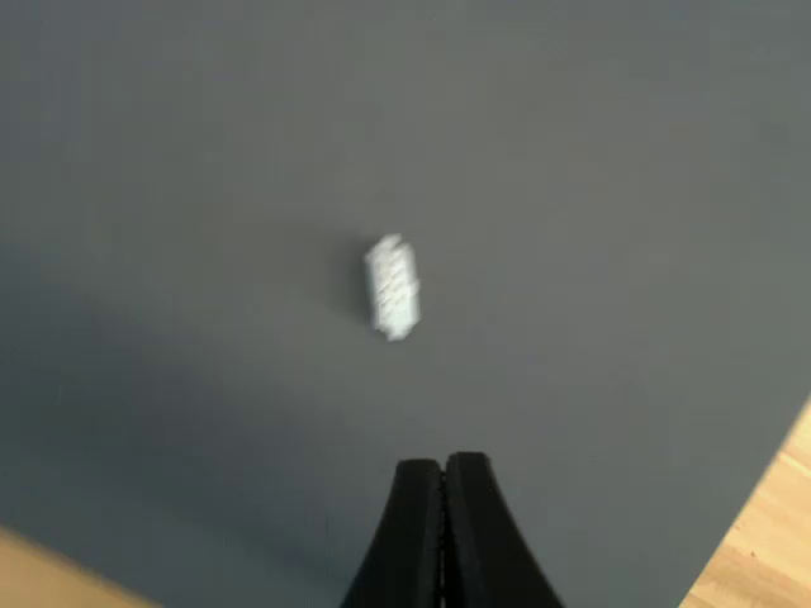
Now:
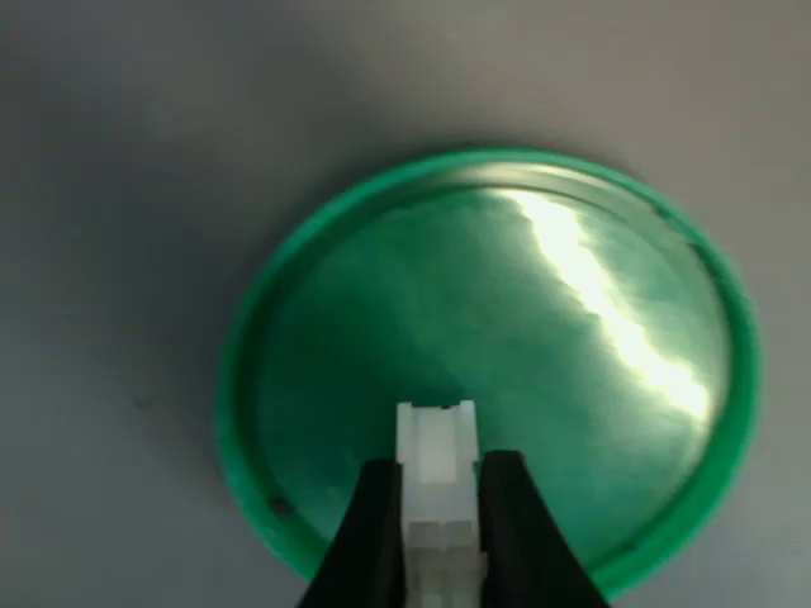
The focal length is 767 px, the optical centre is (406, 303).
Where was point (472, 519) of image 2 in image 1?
moved
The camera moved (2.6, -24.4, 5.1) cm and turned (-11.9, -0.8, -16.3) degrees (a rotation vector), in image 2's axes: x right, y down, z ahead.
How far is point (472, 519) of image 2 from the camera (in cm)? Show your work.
Match in image 1: it moved, so can't triangulate
Depth ≈ 10.6 cm
